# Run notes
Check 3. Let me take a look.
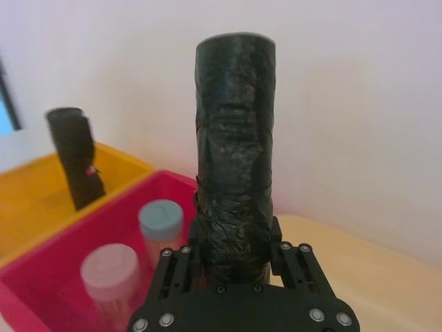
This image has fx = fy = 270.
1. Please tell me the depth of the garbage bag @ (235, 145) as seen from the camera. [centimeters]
12.9 cm.
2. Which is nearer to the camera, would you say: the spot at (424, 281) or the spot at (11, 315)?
The spot at (11, 315).
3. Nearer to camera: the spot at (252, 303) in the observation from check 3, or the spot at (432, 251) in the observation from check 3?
The spot at (252, 303) in the observation from check 3.
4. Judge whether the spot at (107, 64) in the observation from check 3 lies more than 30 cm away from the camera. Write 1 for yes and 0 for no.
1
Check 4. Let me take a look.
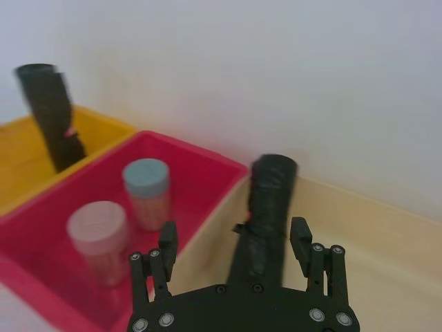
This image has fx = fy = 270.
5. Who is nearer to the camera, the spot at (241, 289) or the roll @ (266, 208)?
The spot at (241, 289).
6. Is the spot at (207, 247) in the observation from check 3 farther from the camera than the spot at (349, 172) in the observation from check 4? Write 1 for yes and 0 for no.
0
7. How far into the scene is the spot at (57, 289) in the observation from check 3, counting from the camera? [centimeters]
30.9 cm.
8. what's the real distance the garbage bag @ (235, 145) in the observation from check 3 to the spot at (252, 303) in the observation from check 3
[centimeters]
6.8 cm.
